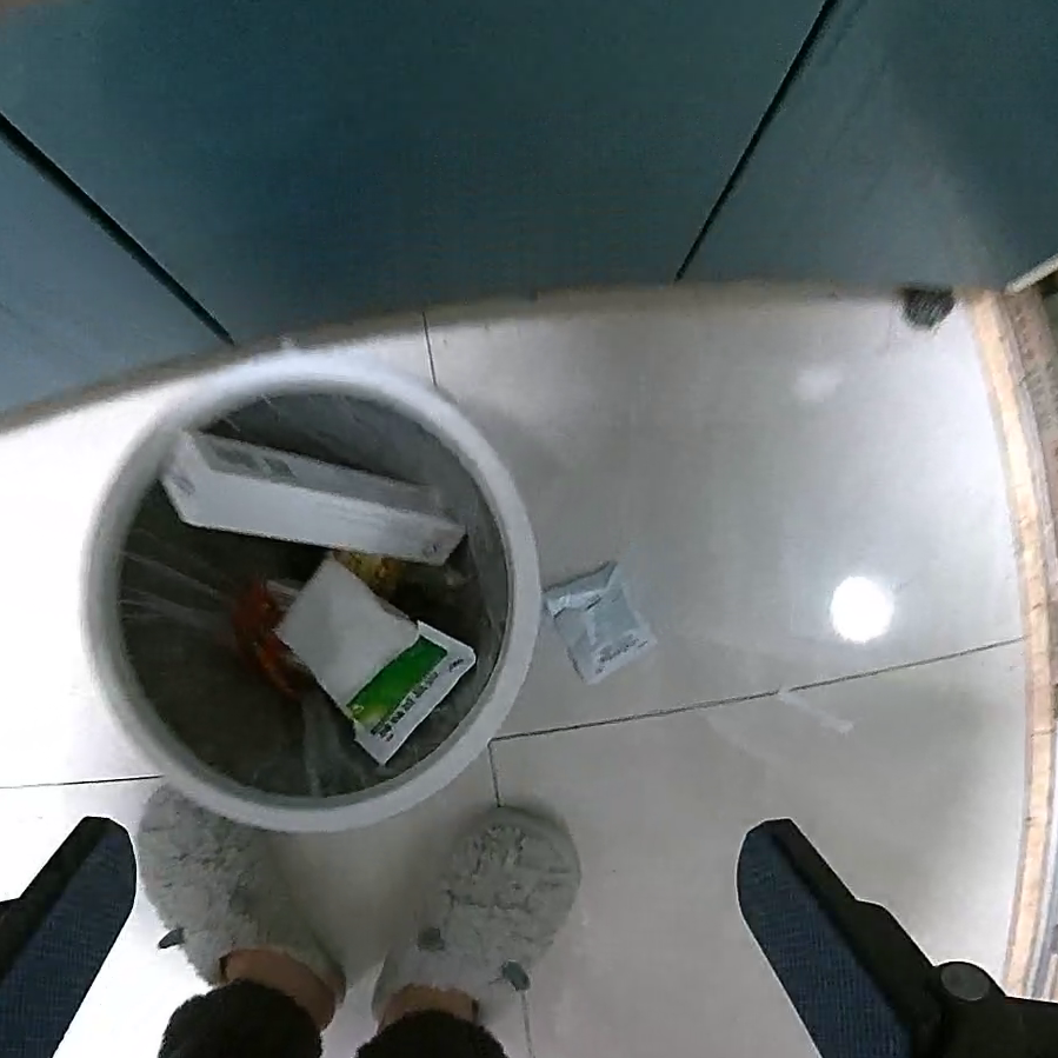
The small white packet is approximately 60 millimetres in width.
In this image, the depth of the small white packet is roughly 529 millimetres.
